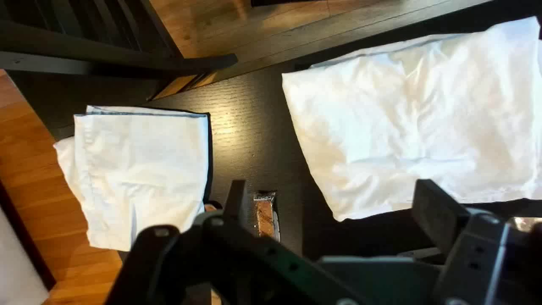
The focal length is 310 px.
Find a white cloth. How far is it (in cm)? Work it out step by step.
Pixel: (134, 155)
Edge pixels: (65, 177), (206, 180)
Span in the image = √((206 − 65)² + (180 − 177)²) = 141 px
Real span ≈ 26.6 cm
Depth = focal length × real span ÷ span in the image = 310 × 26.6 ÷ 141 = 58.5 cm
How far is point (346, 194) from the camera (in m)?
0.48
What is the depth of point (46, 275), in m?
1.74
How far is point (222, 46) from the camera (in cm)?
123.7
